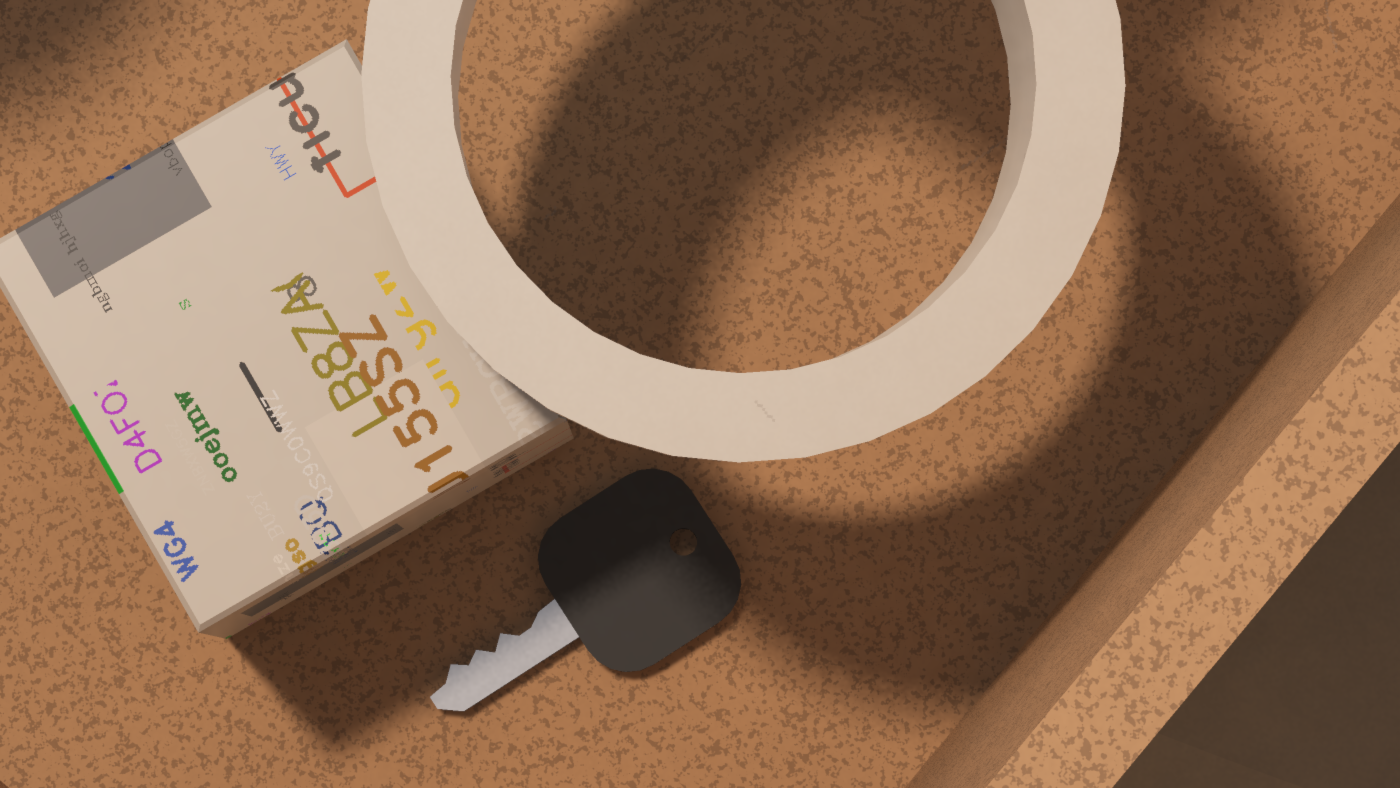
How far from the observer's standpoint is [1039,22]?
801 millimetres

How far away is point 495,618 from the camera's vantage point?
0.899 metres

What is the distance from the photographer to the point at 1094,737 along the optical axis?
26.84 inches

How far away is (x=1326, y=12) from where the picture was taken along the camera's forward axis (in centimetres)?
90.5

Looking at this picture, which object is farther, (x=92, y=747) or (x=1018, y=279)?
(x=92, y=747)

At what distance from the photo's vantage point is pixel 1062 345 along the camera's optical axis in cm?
90.2

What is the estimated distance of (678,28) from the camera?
904 millimetres

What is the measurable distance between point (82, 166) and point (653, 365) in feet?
0.448

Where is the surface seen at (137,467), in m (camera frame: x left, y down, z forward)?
(0.077, 0.010, 0.847)

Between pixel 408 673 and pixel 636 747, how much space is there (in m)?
0.035

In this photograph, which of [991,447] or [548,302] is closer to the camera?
[548,302]

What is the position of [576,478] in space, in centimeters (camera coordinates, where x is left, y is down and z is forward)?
(1.8, 1.2, 90.0)

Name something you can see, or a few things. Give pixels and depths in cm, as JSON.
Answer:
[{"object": "key", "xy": [615, 586], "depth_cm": 89.6}]

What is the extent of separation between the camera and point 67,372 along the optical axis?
848mm

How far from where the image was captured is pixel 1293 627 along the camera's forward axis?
902 mm

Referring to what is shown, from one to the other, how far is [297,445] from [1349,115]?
0.168 m

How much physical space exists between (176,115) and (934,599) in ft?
0.431
